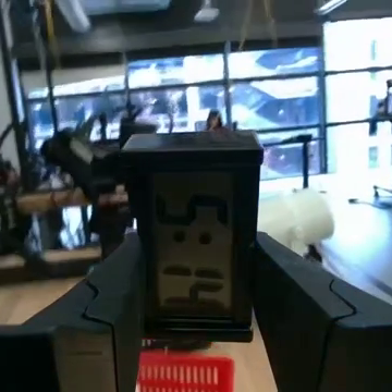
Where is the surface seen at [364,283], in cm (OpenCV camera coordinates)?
(103.6, 54.2, 227.2)

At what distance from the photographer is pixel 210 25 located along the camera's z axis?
4.115m

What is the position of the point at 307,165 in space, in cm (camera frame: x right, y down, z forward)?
(136.4, -38.4, 448.0)

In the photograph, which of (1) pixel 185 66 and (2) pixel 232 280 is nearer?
(2) pixel 232 280

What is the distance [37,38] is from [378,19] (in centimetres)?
389.2

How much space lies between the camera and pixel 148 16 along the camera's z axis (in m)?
4.045

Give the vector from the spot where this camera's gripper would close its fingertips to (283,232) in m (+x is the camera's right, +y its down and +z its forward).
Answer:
(0.134, 0.039, 0.459)

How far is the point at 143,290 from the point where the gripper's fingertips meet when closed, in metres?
0.026

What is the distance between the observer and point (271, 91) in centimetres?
432.5

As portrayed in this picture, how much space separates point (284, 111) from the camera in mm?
4375

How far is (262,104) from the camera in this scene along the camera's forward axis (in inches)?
170.86

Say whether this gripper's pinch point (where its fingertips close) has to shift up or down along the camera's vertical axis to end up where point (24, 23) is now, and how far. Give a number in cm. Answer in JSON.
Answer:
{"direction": "up", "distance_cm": 178.4}

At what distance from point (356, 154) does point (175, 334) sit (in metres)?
4.858

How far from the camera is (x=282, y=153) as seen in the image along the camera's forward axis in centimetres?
441.1

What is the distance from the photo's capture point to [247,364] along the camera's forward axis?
440 mm

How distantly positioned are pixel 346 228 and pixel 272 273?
3481 millimetres

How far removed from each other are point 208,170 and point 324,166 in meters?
4.727

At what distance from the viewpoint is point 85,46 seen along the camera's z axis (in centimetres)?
401.6

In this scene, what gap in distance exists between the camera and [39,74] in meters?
3.577

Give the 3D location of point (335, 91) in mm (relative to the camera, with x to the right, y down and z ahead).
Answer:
(1683, -1260, 4404)

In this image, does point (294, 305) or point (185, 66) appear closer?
point (294, 305)

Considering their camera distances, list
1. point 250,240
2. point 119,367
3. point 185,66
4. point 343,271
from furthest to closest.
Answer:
point 185,66 → point 343,271 → point 250,240 → point 119,367

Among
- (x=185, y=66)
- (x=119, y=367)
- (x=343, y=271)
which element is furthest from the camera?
(x=185, y=66)

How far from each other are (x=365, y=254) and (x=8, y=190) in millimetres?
2450

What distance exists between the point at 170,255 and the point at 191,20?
14.747 feet

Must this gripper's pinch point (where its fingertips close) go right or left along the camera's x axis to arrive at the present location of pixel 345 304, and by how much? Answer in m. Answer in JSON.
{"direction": "right", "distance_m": 0.024}

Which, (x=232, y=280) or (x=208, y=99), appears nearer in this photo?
(x=232, y=280)
